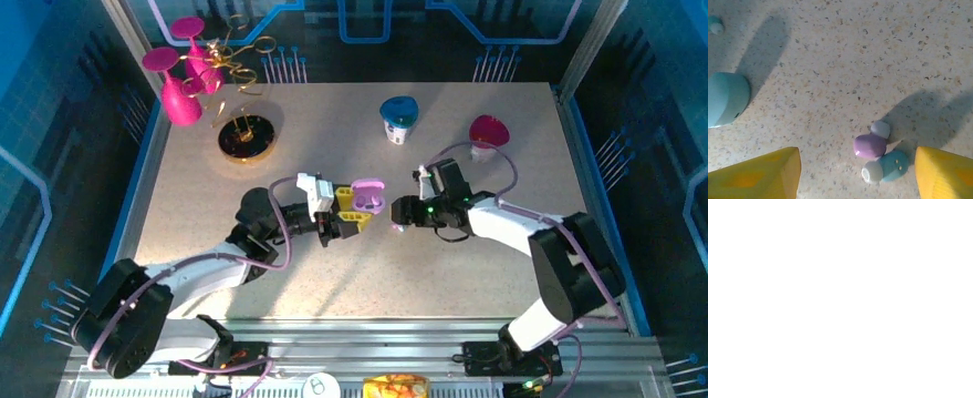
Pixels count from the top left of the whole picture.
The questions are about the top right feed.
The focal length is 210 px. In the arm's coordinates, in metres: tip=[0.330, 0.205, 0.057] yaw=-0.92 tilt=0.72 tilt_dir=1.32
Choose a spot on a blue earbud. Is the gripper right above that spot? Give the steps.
Blue earbud: pixel (894, 165)
Spot straight below the gripper: (887, 142)
Error right in the picture ≈ 0.005 m
Error up in the picture ≈ -0.012 m
Picture right, in the arm's axes = (cos(yaw), sin(yaw)) = (cos(-0.92), sin(-0.92)) = (0.606, -0.796)
Picture up, in the arm's axes = (-sin(yaw), cos(yaw)) = (0.796, 0.606)
Move = error right × picture right + error up × picture up = 0.005 × (0.606, -0.796) + (-0.012) × (0.796, 0.606) = (-0.007, -0.011) m
New position = tip + move = (0.330, 0.205) + (-0.007, -0.011) = (0.323, 0.194) m
Length of the move = √((-0.007)² + (-0.011)²) = 0.013 m
Lined up (within 0.02 m)? 0.013 < 0.02, so yes
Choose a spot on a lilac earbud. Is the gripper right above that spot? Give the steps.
Lilac earbud: pixel (869, 146)
Spot straight below the gripper: (887, 142)
Error right in the picture ≈ -0.010 m
Error up in the picture ≈ -0.003 m
Picture right, in the arm's axes = (cos(yaw), sin(yaw)) = (cos(-0.92), sin(-0.92)) = (0.606, -0.796)
Picture up, in the arm's axes = (-sin(yaw), cos(yaw)) = (0.796, 0.606)
Move = error right × picture right + error up × picture up = -0.010 × (0.606, -0.796) + (-0.003) × (0.796, 0.606) = (-0.008, 0.006) m
New position = tip + move = (0.330, 0.205) + (-0.008, 0.006) = (0.322, 0.211) m
Length of the move = √((-0.008)² + 0.006²) = 0.010 m
Lined up (within 0.02 m)? 0.010 < 0.02, so yes
